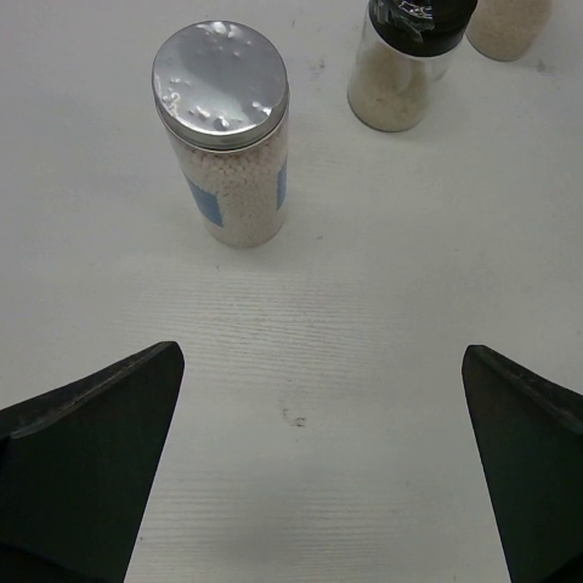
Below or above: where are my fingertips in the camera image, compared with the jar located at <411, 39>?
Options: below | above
below

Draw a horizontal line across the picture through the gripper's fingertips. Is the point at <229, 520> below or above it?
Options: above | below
below

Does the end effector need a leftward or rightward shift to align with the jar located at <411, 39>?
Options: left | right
right

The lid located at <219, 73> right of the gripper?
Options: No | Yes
No

